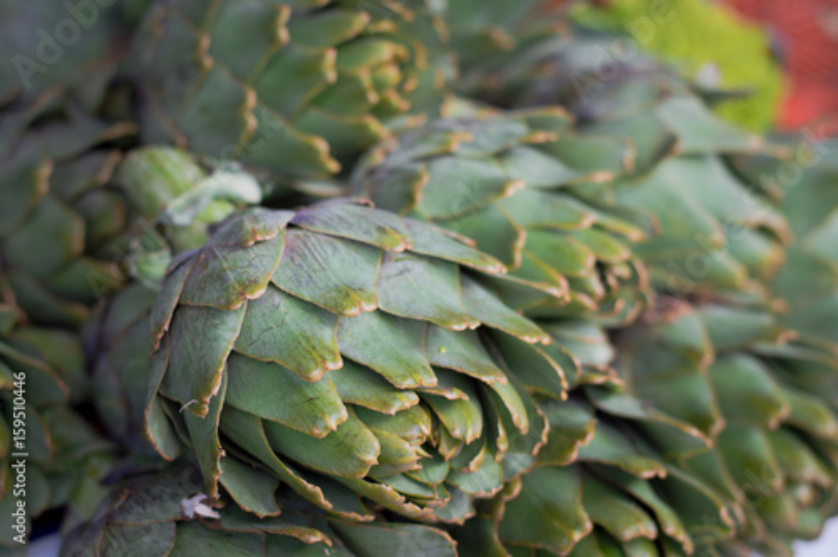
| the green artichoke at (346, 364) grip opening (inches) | 4.1 |
